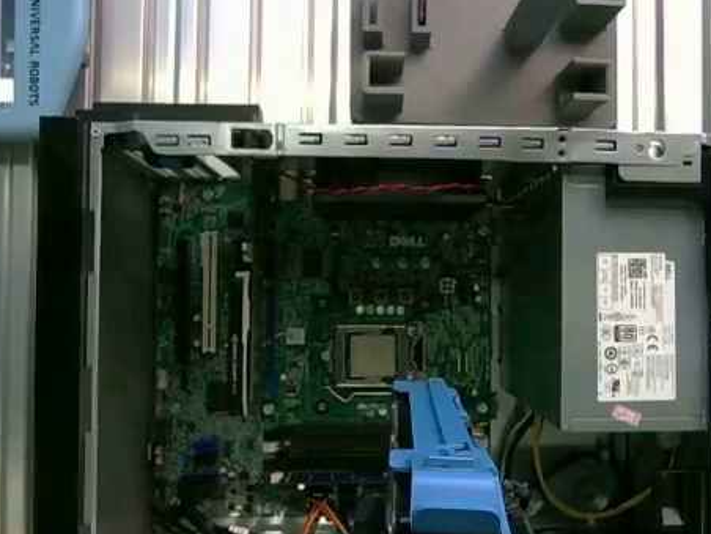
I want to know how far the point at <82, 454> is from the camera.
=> 304 mm
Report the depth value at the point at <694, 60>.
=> 480 mm
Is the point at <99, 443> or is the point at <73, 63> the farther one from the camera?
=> The point at <73, 63>
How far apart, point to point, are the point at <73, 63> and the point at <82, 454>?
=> 275 mm
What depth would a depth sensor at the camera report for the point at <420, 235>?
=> 460 mm
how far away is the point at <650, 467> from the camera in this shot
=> 417 mm
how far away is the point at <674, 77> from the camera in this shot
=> 479 mm
